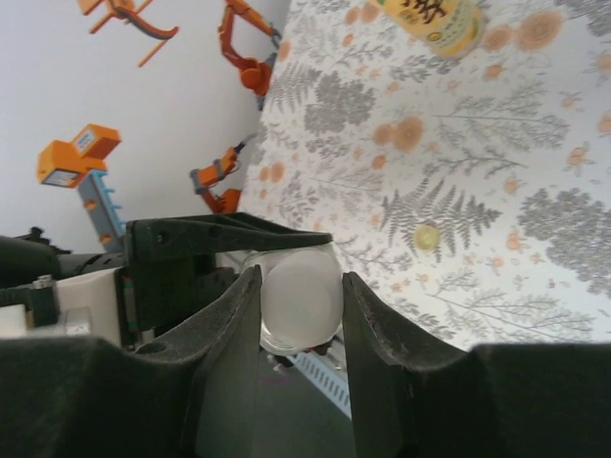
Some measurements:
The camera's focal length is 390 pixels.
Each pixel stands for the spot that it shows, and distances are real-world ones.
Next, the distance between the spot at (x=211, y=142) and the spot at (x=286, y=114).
7.3 in

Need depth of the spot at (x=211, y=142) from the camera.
31.6 in

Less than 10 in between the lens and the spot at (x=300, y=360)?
no

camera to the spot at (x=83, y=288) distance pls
7.4 in

